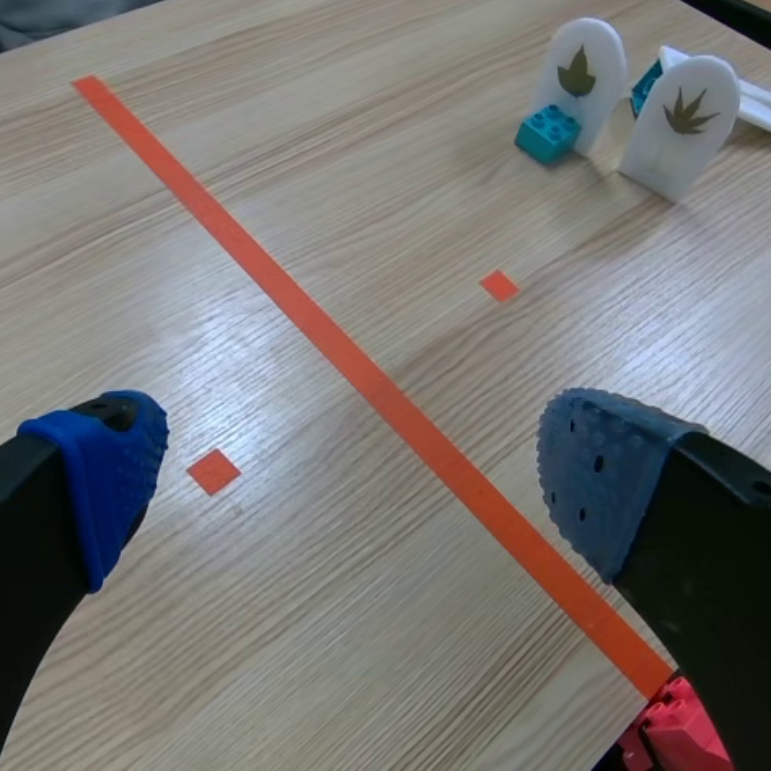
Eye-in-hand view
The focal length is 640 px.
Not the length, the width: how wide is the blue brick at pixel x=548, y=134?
3.8 cm
